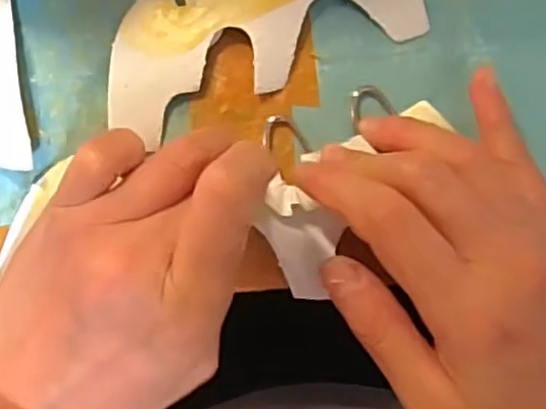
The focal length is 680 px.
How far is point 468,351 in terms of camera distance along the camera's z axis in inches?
9.52

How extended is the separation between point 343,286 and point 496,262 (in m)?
0.05

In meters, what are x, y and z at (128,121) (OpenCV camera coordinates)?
(-0.059, -0.033, 0.270)

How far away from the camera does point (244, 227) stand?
0.21 m

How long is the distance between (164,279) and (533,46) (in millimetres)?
183

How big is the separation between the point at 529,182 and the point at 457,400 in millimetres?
82

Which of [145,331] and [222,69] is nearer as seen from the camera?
[145,331]

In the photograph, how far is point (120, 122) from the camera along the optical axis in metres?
0.27

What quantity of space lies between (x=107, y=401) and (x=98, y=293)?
4.2 centimetres

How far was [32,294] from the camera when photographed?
0.23 metres

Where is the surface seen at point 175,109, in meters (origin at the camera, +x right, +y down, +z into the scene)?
(-0.041, -0.039, 0.278)

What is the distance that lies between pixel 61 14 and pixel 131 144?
8.6 cm

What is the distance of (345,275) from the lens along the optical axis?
0.866 feet

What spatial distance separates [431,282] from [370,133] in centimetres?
6.7

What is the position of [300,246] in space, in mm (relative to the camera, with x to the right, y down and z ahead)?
(10, 16, 287)

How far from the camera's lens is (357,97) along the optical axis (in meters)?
0.28

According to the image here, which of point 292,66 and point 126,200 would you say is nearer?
point 126,200

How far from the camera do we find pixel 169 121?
0.28 metres

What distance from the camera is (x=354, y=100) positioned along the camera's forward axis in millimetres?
285

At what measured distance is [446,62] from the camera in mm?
290
